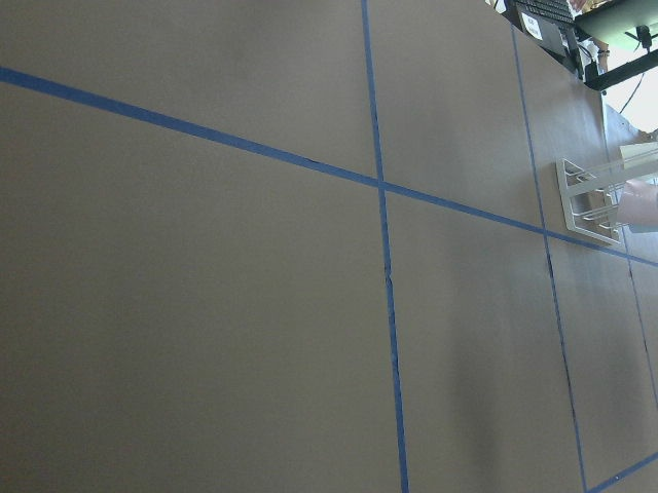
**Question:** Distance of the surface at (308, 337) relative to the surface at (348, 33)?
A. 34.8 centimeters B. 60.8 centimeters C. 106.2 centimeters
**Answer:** A

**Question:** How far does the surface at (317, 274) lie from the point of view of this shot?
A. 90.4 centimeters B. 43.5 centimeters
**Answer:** B

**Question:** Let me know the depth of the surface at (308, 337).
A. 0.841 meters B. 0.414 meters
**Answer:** B

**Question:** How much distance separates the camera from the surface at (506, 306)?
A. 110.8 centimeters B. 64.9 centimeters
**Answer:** B

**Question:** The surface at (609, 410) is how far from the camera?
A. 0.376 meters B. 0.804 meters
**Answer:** B

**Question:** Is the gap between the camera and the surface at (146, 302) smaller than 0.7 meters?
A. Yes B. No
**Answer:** A

